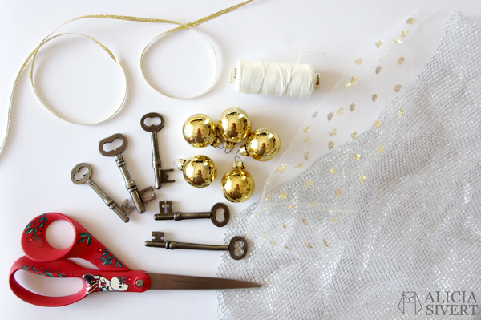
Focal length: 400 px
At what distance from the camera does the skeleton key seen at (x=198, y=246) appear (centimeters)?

Depth: 34.5 centimeters.

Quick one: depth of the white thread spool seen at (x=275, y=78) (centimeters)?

It's roughly 33.3 centimeters from the lens.

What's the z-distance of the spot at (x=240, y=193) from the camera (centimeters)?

That's 32.9 centimeters.

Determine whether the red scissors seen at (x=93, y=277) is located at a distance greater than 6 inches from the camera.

yes

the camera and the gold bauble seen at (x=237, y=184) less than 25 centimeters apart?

no

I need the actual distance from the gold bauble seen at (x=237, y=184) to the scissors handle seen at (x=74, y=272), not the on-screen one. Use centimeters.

Approximately 15.4 centimeters.

